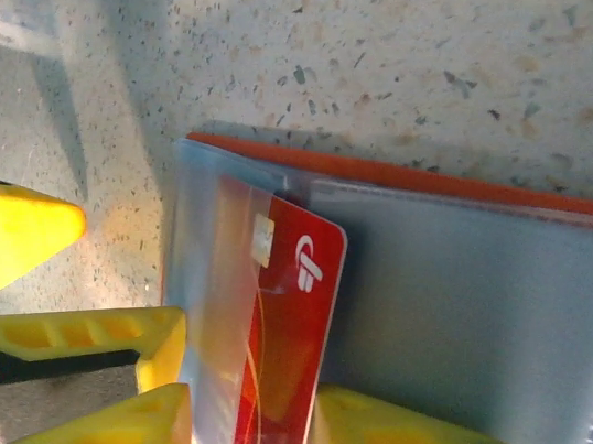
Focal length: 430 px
1. Check the distance from my fingertips to the red credit card.
3.7 centimetres.
